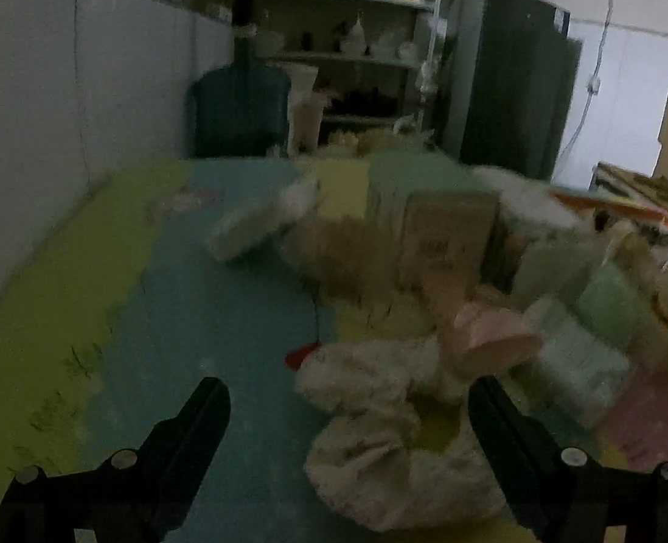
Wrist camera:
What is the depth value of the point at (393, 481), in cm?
11.4

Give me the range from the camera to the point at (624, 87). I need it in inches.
52.7

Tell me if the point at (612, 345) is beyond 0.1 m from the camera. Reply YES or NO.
YES.

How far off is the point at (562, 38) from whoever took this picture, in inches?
57.8

